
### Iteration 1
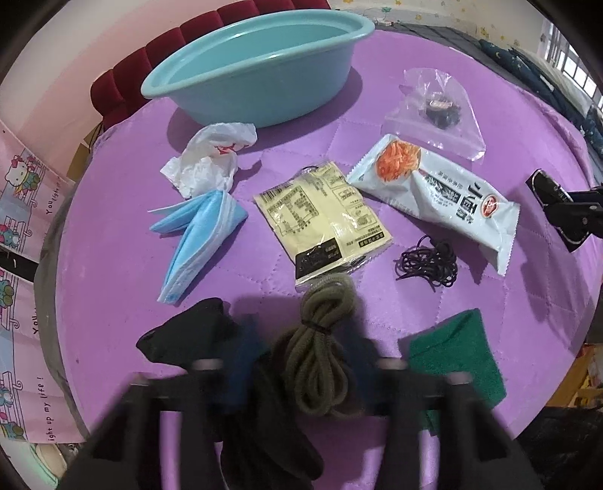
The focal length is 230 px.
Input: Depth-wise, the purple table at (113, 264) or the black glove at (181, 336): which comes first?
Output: the black glove
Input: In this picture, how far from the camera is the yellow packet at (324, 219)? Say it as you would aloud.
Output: one hundred fifty-three millimetres
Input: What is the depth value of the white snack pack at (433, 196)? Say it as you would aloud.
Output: one hundred thirty-six millimetres
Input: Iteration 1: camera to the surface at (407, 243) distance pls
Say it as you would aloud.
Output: one hundred fifty-two millimetres
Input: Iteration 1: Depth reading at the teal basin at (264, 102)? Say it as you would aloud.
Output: one hundred sixty-five millimetres

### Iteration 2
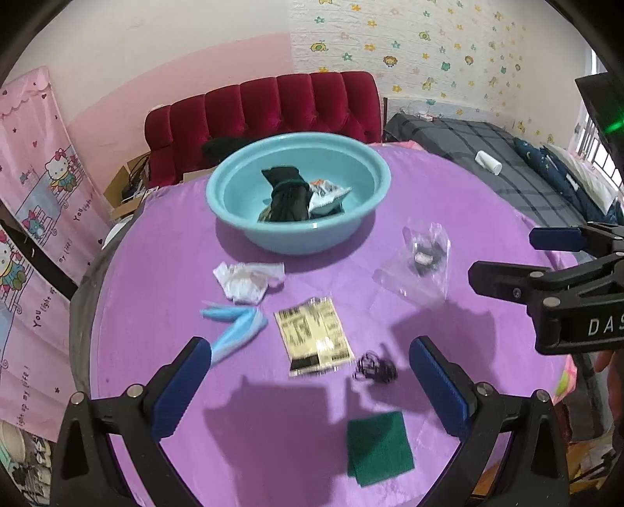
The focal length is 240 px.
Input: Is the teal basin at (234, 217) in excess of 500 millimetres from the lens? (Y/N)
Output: N

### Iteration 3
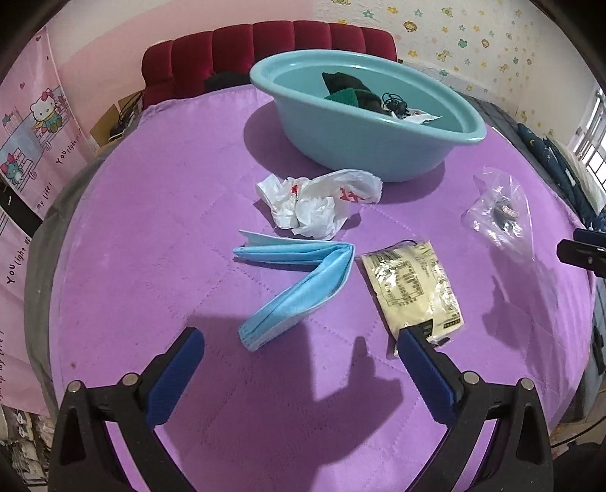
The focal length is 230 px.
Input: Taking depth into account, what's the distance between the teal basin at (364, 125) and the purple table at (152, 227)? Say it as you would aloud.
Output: two hundred three millimetres
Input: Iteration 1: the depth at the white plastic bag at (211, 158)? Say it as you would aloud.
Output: one hundred sixty-two millimetres

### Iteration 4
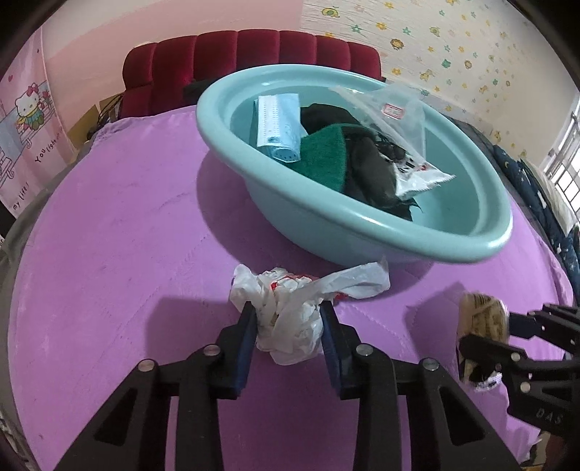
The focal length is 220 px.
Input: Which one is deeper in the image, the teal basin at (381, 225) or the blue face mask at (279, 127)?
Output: the blue face mask

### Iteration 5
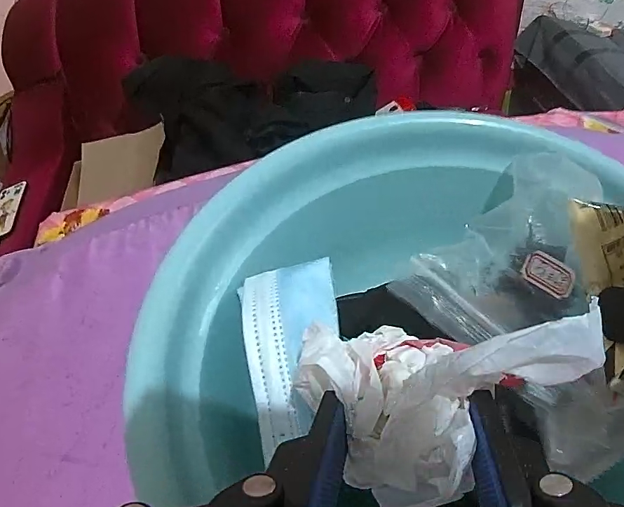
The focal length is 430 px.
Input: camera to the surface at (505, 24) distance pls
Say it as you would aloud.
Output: nine hundred ten millimetres
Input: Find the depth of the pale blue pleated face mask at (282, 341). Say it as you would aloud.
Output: one hundred sixty-three millimetres

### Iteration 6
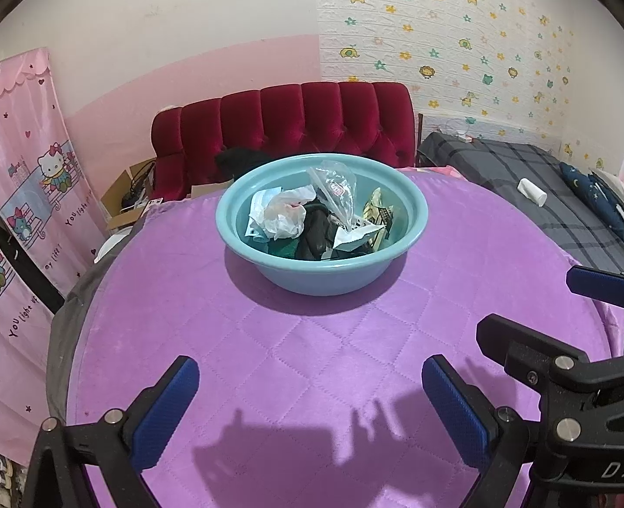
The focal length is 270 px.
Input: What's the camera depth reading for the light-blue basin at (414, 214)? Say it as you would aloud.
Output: three hundred eighteen millimetres
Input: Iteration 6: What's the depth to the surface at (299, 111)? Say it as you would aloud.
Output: one thousand seventy-one millimetres
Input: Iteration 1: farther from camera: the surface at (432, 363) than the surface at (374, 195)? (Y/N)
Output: N
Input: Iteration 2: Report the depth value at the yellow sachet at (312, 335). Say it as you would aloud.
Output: two hundred sixty millimetres
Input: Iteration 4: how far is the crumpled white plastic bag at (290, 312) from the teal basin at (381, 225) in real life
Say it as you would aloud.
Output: fifty-seven millimetres
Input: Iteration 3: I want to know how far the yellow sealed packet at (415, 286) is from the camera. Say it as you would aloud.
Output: one hundred fifty-nine millimetres
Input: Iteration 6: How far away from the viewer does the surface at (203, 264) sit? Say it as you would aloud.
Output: three hundred eighty-five millimetres
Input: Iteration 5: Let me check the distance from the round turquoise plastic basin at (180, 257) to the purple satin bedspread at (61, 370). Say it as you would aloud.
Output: one hundred forty-nine millimetres
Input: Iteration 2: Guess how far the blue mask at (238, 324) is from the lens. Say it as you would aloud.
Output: two hundred fifty millimetres
